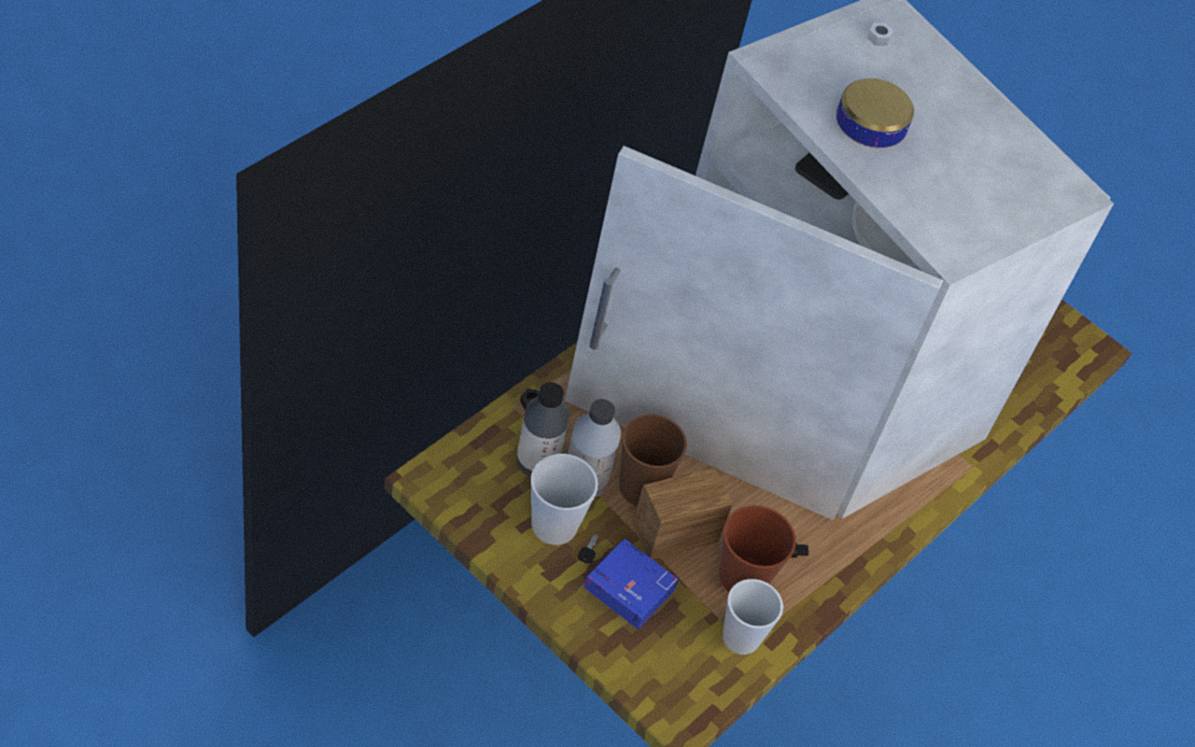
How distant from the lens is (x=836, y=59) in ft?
7.108

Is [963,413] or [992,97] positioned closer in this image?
[992,97]

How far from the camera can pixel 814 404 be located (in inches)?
86.31

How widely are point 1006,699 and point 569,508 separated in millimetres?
1238

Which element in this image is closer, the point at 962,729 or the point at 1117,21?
the point at 962,729

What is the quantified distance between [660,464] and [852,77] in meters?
0.542

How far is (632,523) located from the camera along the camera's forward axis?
2295 mm

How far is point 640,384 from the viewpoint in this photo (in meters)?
2.302

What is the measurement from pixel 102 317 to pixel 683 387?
145.0cm

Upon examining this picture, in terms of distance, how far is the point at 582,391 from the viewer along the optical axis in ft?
7.753

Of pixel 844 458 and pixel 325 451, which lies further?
pixel 325 451

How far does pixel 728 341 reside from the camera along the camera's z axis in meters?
2.174

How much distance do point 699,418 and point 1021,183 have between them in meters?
0.500

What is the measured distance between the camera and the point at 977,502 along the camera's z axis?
3340 millimetres

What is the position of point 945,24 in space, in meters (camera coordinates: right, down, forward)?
(0.788, -0.790, 4.134)

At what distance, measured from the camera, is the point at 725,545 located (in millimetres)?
2189

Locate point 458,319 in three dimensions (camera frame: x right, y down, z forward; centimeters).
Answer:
(-21.0, -8.1, 276.0)
